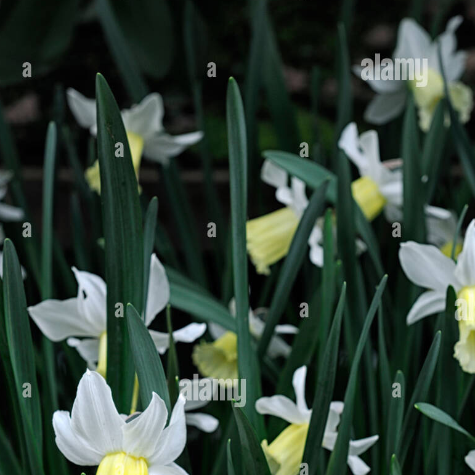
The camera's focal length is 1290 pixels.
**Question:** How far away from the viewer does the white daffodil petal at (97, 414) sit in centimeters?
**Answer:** About 45.4 cm.

